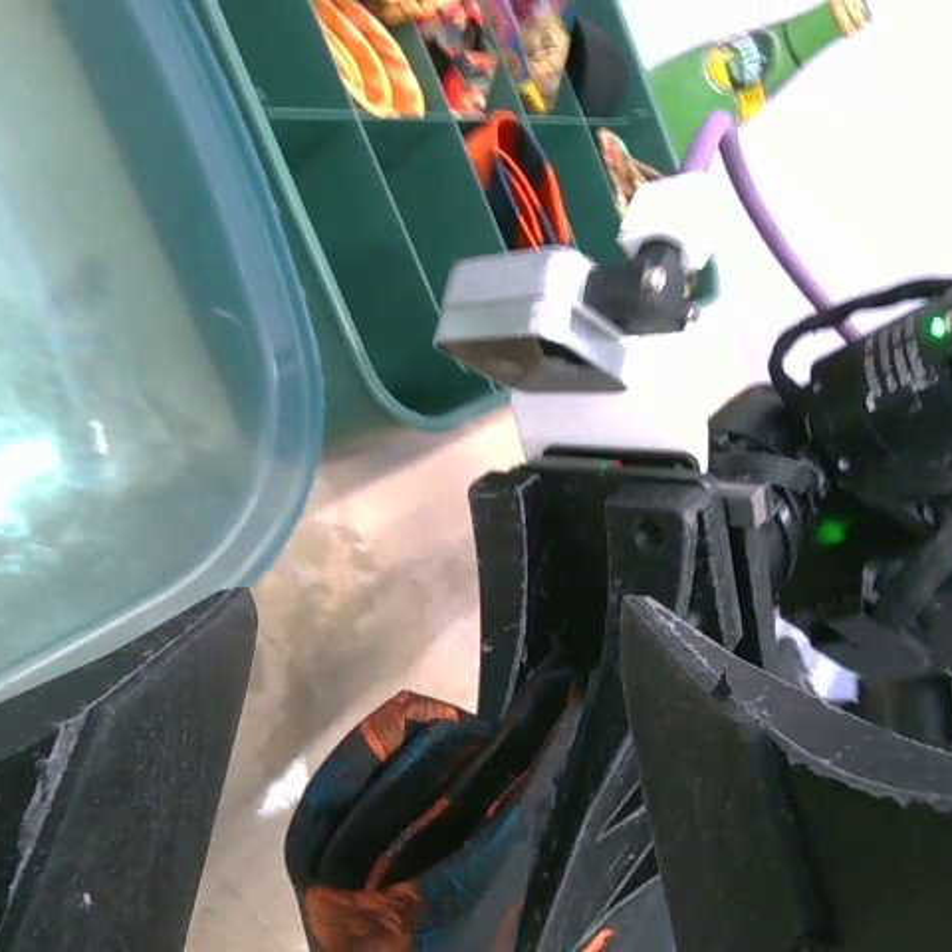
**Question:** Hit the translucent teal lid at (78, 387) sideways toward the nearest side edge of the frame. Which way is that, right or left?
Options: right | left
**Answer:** left

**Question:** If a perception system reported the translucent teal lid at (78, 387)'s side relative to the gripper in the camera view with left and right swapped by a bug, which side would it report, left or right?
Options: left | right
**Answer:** right

